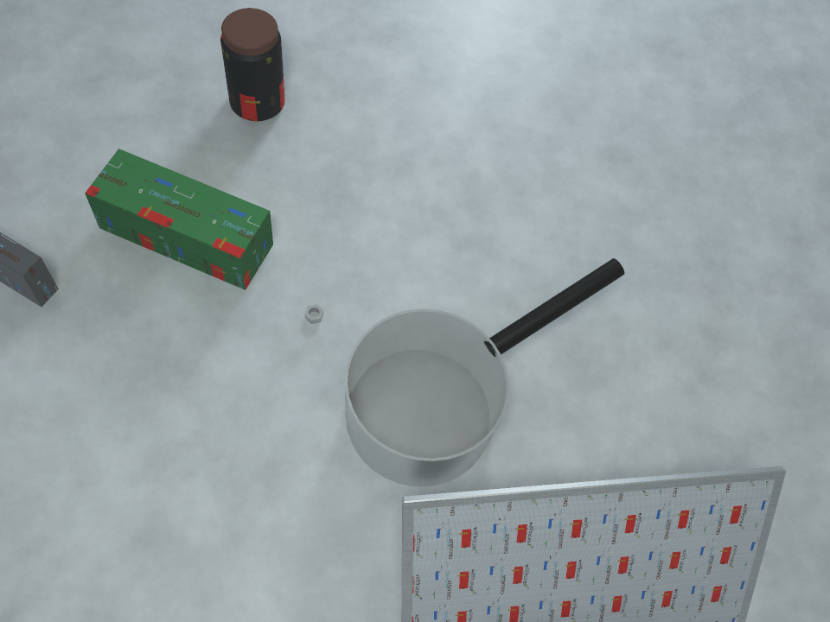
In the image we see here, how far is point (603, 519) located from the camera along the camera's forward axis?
795 millimetres

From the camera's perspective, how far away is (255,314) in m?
1.036

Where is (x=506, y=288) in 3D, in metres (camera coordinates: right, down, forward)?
(0.111, -0.028, 1.083)

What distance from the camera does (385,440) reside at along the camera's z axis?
0.973m

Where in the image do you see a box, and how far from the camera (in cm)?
(181,218), 100.1 cm

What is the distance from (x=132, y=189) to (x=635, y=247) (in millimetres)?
617

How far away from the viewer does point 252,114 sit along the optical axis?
115.0 centimetres

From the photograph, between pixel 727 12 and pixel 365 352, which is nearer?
pixel 365 352

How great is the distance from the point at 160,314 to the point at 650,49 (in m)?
0.793

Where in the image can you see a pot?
[439, 385]

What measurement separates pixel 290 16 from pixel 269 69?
21.2 centimetres

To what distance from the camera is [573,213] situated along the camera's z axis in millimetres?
1144

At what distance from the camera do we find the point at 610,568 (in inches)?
32.50

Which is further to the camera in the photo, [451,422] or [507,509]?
[451,422]

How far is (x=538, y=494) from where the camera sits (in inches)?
30.33

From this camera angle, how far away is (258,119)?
1159 millimetres

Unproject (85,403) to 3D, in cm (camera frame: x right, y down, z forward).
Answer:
(-36.0, 10.1, 96.7)

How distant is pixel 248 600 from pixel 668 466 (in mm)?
477
